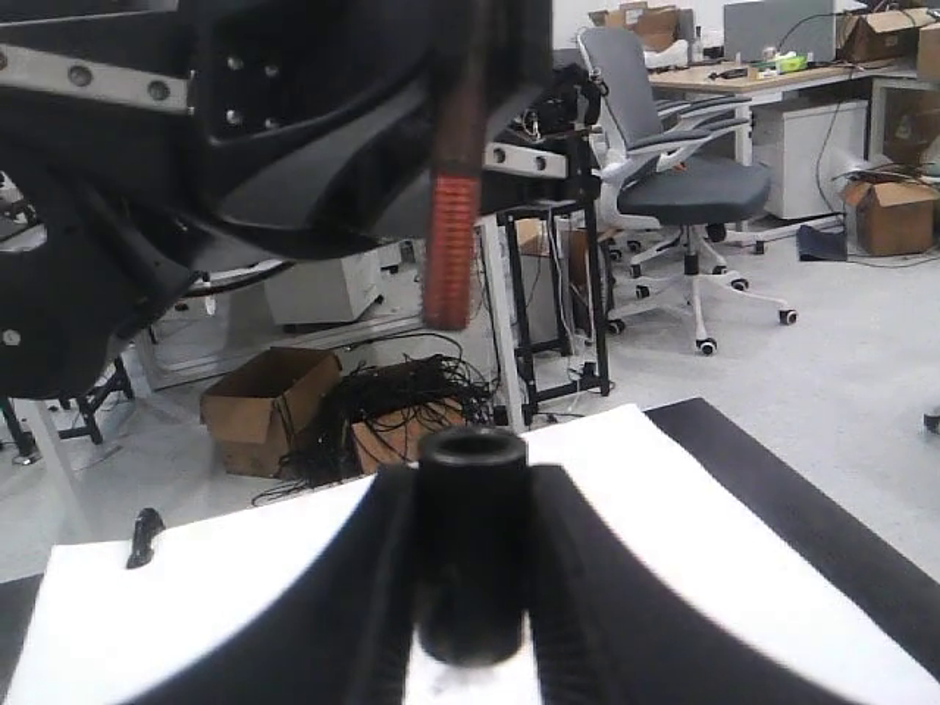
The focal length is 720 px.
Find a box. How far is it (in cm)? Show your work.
Location: (266, 403)
Opposite edges: (224, 459), (296, 349)
Apparent size = √((296 − 224)² + (459 − 349)²) = 131 px
True size ≈ 41.5 cm
Depth = focal length × true size / apparent size = 720 × 41.5 / 131 = 228.1 cm
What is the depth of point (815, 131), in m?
3.448
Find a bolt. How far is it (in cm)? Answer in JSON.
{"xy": [80, 74], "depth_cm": 14.5}
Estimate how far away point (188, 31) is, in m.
0.147
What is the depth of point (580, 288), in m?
2.729
